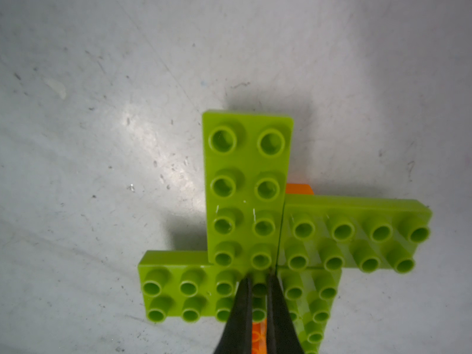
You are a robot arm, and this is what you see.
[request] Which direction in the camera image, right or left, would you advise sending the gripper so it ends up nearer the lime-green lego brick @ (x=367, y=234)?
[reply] right
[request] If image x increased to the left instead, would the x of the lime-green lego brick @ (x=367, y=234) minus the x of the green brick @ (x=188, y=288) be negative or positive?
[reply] negative
